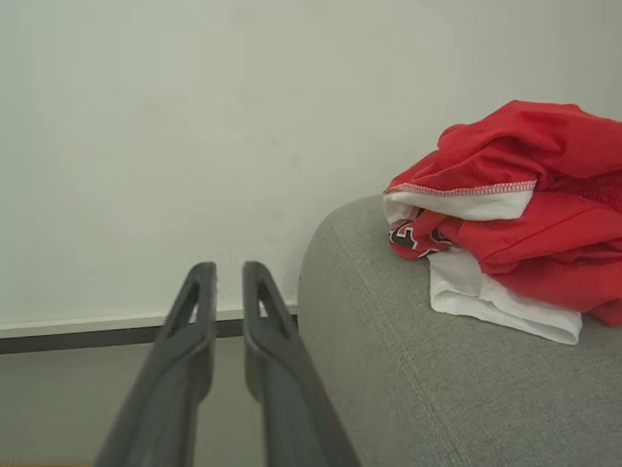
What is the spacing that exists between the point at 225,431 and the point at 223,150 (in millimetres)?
432

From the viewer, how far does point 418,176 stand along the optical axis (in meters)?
0.36

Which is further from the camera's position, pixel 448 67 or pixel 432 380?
pixel 448 67

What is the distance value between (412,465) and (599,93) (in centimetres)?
66.8

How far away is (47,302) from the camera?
69.2cm

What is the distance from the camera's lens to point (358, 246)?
1.534 ft

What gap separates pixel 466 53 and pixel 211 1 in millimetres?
364

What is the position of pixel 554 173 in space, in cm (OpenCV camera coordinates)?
(16.9, -4.2, 32.3)

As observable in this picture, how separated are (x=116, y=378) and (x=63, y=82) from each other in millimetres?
490

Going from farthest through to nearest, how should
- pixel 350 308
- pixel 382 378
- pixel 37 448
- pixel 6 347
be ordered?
pixel 6 347 → pixel 37 448 → pixel 350 308 → pixel 382 378

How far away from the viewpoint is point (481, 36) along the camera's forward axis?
64.1 cm

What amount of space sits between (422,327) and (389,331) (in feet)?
0.09

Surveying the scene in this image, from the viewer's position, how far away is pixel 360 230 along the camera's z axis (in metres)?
0.49

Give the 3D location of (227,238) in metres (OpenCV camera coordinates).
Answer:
(-0.142, 0.007, 0.702)

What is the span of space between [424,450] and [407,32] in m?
0.54

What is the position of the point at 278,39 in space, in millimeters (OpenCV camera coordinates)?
(-47, -266, 592)

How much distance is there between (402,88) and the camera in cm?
65.2

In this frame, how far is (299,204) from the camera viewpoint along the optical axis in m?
0.70

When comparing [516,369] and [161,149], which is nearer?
[516,369]

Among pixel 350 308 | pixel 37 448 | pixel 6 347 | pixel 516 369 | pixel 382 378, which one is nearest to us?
pixel 516 369

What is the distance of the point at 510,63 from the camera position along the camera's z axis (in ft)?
2.18

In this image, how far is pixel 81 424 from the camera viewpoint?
1.969ft

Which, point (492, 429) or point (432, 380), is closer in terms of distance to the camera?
point (492, 429)
